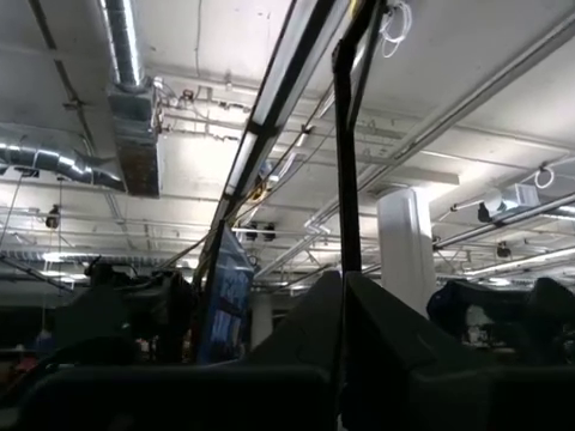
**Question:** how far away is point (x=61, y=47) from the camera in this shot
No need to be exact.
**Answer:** 225 centimeters from the camera.

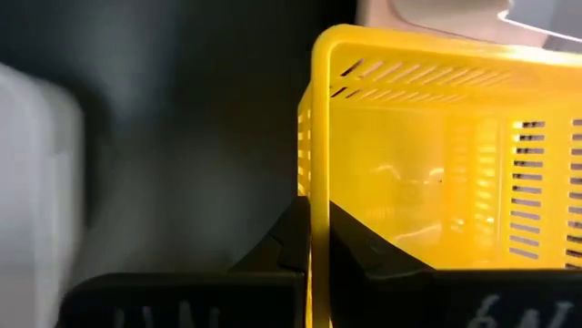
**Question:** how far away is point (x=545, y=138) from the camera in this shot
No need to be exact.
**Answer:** 18 centimeters from the camera.

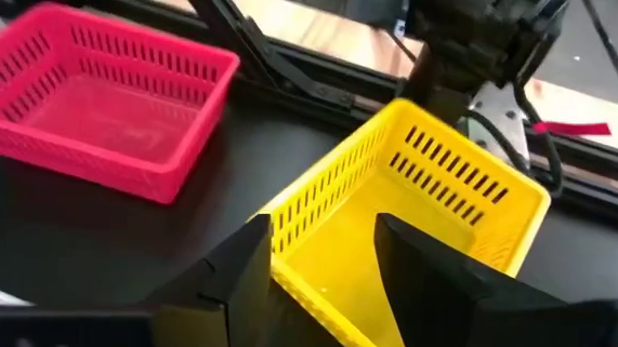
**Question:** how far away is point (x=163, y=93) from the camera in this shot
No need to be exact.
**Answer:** 28 centimeters from the camera.

